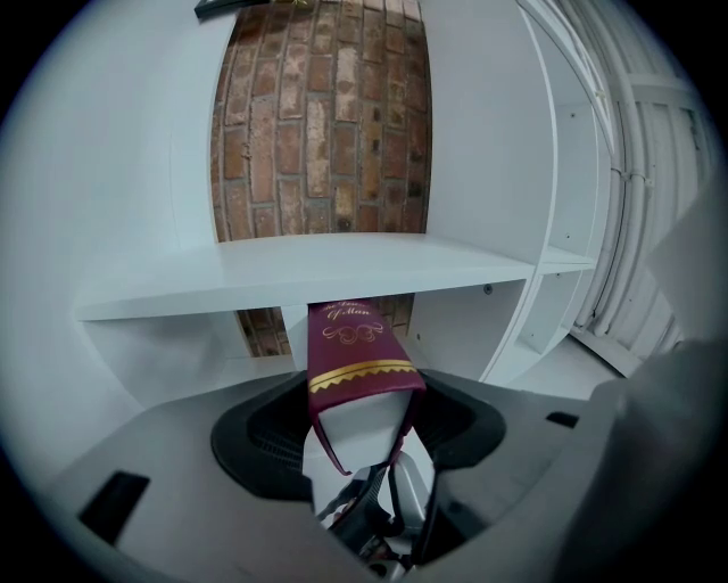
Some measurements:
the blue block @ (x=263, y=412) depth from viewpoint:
Not found
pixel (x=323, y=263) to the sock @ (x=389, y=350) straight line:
Not in the image
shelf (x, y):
(x=307, y=268)
